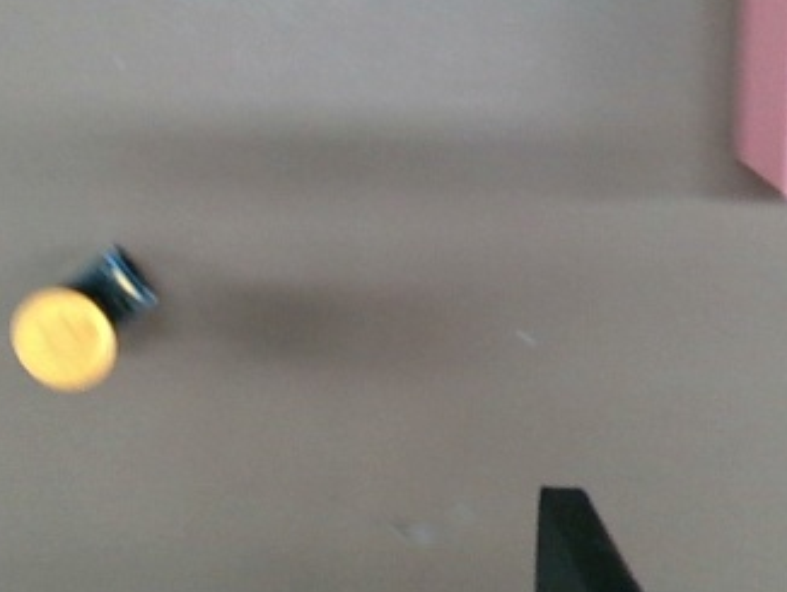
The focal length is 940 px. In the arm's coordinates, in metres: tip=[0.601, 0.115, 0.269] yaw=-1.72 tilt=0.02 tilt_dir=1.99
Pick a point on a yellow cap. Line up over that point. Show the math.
Yellow cap: at (63, 334)
Spot straight below the gripper: (316, 222)
Error right in the image ≈ -0.096 m
Error up in the image ≈ -0.029 m
Image right, in the arm's axes = (cos(yaw), sin(yaw)) = (cos(-1.72), sin(-1.72)) = (-0.149, -0.989)
Image up, in the arm's axes = (-sin(yaw), cos(yaw)) = (0.989, -0.149)
Move = error right × image right + error up × image up = -0.096 × (-0.149, -0.989) + (-0.029) × (0.989, -0.149) = (-0.014, 0.099) m
Target = tip + move = (0.601, 0.115) + (-0.014, 0.099) = (0.587, 0.214) m
Distance to move = √((-0.014)² + 0.099²) = 0.100 m
Lined up to begin with (within 0.02 m)? 0.100 ≥ 0.02, so no
